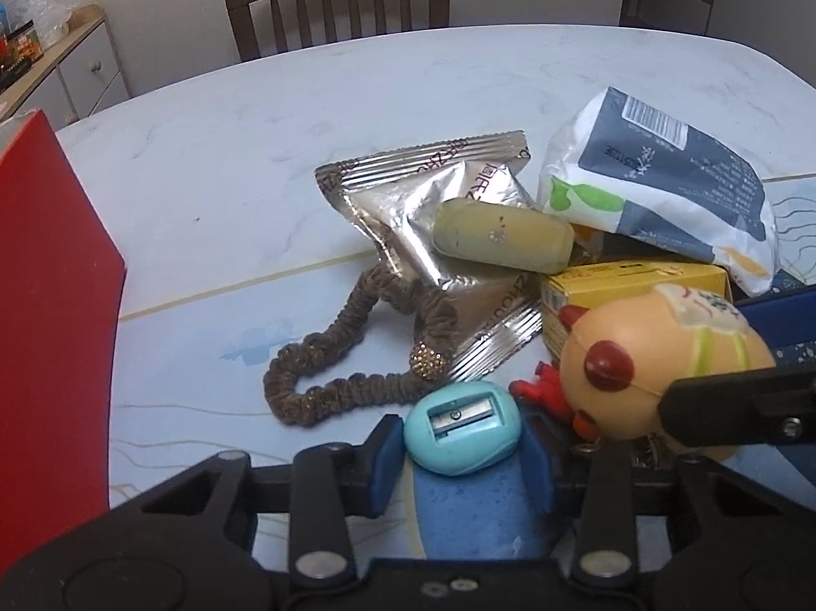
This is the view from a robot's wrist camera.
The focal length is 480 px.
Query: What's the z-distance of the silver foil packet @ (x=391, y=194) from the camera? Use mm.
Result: 180 mm.
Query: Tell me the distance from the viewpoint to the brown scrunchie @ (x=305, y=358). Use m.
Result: It's about 0.173 m away.
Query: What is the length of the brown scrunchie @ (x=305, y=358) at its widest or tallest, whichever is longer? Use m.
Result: Approximately 0.070 m.
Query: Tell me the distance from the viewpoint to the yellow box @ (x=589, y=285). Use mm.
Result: The depth is 161 mm.
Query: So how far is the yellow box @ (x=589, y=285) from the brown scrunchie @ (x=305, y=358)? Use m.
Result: It comes to 0.108 m.
